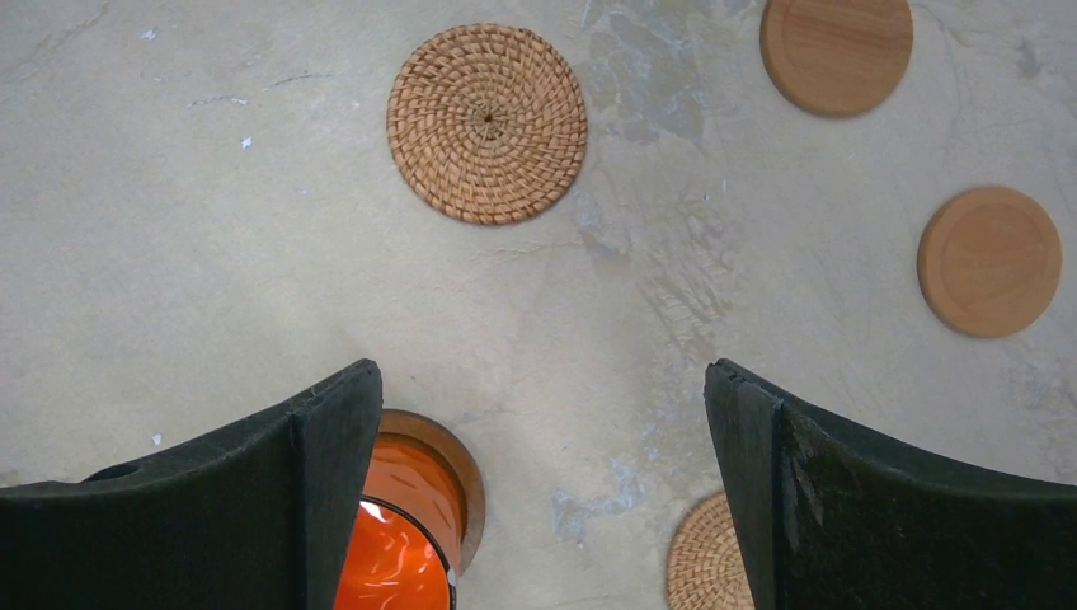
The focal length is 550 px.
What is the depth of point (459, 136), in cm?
29.6
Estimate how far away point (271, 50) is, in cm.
28.8
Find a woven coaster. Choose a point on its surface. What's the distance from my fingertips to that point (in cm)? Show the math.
Where the fingertips would meet: pixel (543, 370), depth ≈ 15.0 cm
Woven coaster: pixel (488, 117), depth ≈ 29.7 cm
Ahead = object depth − fingertip depth = 29.7 − 15.0 = 14.7 cm
Right of the fingertips ≈ -3.1 cm
Down from the fingertips ≈ -12.1 cm
Total distance = √(ahead² + right² + down²) = √(14.7² + (-3.1)² + (-12.1)²) = 19.3 cm
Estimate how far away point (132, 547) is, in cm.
6.1
